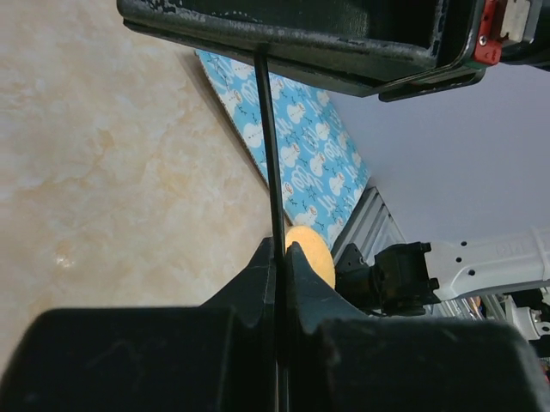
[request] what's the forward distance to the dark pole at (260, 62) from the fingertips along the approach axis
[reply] roughly 1.5 centimeters
